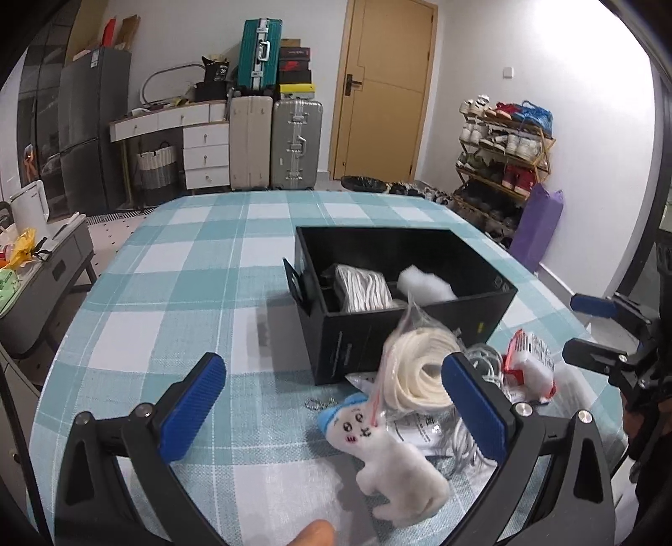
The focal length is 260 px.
Please report the distance between the lens and the black box at x=353, y=343.
Approximately 0.159 metres
What's the depth of the red-edged packet at x=529, y=365 in this frame?
Approximately 0.158 metres
The white foam block at x=424, y=286 vs the bagged cream coil at x=420, y=373, which is nearer the lens?
The bagged cream coil
Depth reading at the teal checked tablecloth at x=176, y=286?
Approximately 0.251 metres
